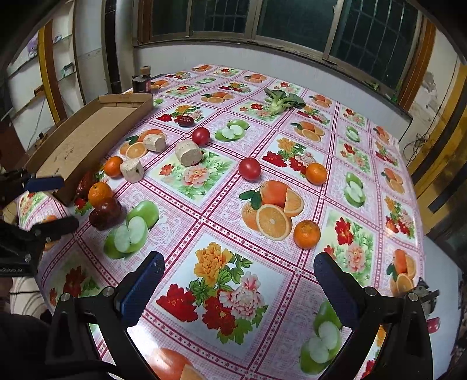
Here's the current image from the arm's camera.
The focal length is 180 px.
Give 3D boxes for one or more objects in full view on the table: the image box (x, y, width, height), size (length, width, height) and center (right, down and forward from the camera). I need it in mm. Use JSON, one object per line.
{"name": "orange tangerine", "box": [293, 220, 28, 29], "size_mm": [29, 25, 25], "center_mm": [79, 50, 181]}
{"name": "red tomato", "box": [239, 158, 22, 23], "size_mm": [26, 24, 22], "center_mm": [21, -26, 239]}

